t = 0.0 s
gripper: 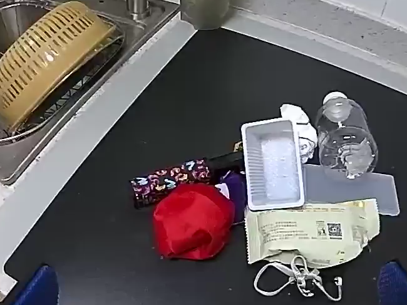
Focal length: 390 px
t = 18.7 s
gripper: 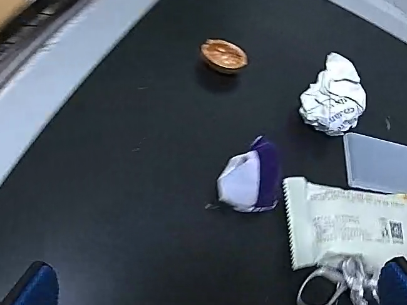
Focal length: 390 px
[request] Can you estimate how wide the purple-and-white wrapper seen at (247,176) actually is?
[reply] 40 mm
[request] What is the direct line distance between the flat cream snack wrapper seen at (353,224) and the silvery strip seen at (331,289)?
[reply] 48 mm
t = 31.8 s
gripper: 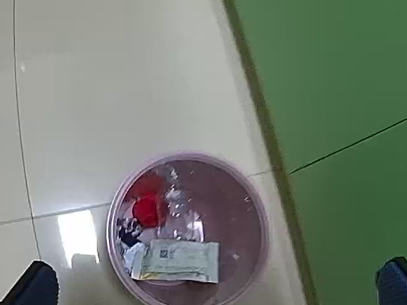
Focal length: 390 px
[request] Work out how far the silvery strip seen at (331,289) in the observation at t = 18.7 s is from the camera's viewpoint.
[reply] 245 mm
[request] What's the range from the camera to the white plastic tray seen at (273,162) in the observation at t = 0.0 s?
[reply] 361 mm
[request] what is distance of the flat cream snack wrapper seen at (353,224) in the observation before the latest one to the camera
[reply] 244 mm
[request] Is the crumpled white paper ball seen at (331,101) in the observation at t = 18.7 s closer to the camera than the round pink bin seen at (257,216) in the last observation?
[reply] yep
